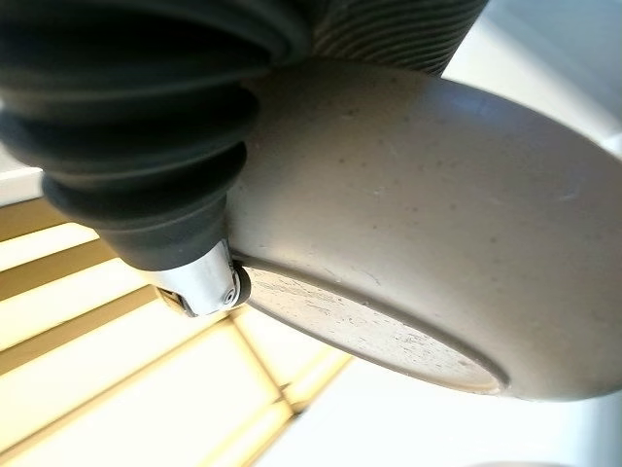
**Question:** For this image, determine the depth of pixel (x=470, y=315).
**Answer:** 9.0 cm.

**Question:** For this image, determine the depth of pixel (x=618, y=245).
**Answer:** 7.3 cm.

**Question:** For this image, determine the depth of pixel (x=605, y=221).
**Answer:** 7.2 cm.

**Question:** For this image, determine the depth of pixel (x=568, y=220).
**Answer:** 7.3 cm.

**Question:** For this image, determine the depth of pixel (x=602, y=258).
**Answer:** 7.5 cm.

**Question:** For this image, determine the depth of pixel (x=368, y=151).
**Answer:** 7.7 cm.

